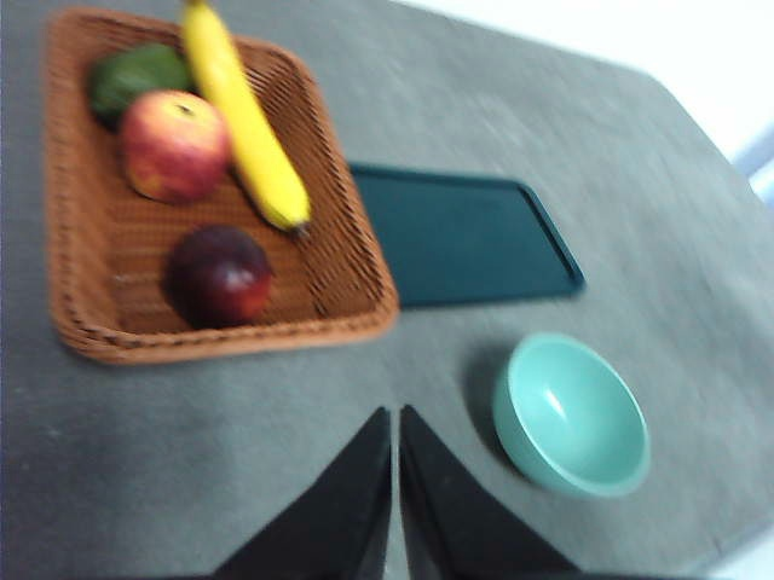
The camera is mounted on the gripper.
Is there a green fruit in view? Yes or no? Yes
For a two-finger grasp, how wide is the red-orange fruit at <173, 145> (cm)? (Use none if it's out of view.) 6.8 centimetres
